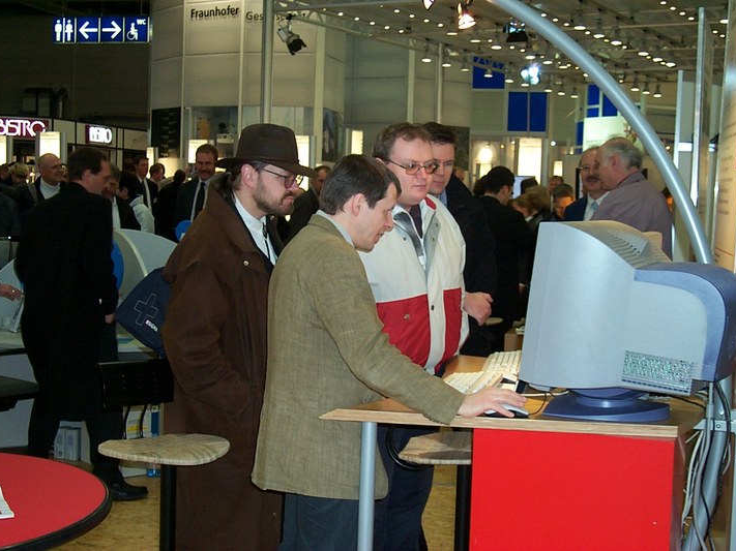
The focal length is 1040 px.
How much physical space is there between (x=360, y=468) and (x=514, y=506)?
1.29 ft

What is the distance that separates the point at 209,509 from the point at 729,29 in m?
2.29

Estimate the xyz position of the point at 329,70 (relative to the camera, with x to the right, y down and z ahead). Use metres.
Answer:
(-0.61, -3.25, 16.56)

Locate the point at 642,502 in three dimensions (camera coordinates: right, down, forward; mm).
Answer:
(598, 497, 2282)

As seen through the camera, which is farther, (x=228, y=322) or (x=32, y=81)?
(x=32, y=81)

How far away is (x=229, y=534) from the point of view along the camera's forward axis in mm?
3274

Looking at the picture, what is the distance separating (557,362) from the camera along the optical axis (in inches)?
91.6

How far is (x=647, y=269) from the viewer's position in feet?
7.55

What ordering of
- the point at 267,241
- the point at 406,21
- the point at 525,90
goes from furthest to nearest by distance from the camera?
the point at 525,90 > the point at 406,21 > the point at 267,241

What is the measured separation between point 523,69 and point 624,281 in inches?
612

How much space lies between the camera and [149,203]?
406 inches

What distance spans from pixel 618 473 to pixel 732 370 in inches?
13.2

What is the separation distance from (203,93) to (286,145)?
45.2ft

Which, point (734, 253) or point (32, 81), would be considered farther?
point (32, 81)

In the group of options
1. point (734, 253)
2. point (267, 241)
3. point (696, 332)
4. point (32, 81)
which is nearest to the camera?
point (696, 332)

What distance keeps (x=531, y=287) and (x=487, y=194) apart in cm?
461

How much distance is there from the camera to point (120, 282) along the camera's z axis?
5.70 metres

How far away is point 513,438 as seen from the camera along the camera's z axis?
2351 millimetres

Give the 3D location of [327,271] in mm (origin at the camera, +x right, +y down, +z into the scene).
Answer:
(-94, -10, 2437)

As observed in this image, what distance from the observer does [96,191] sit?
15.6 ft

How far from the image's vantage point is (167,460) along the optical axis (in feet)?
9.05

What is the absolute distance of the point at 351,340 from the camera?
94.6 inches

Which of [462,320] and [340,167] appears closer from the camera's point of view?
[340,167]
